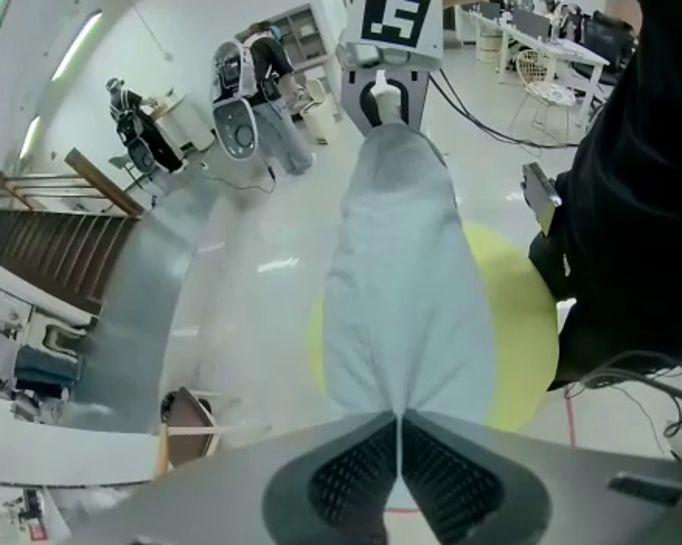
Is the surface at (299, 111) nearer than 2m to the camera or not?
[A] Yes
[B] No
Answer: B
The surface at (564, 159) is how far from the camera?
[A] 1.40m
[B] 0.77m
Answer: A
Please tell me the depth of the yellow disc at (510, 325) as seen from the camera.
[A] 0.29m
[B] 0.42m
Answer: B
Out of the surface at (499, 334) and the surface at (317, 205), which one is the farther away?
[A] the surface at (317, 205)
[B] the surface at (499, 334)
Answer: A
